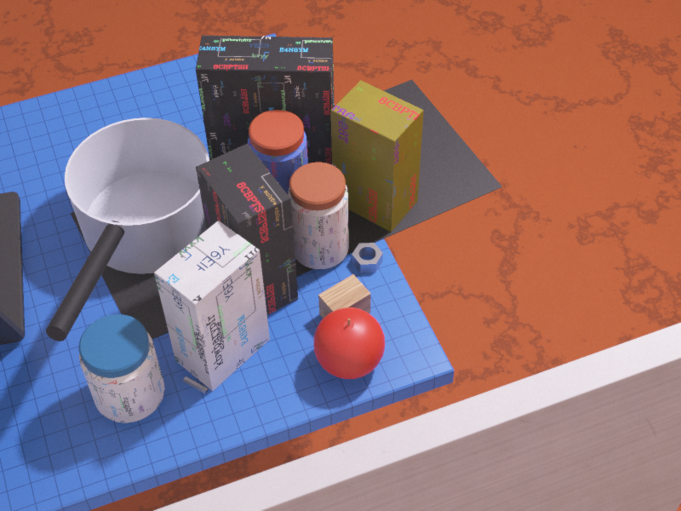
Q: For the log: distance between the jar at 121,368 and point 148,279? (in meters)
A: approximately 0.22 metres
Q: quick check: the box at 214,304 or point 587,98 closer to cam?
A: the box at 214,304
Q: For this image, determine the depth of the jar at 121,368. (in meters)
A: approximately 1.10 metres
Q: Is point 178,347 less than 0.5 metres away from where the picture was taken? Answer yes or no.
A: no
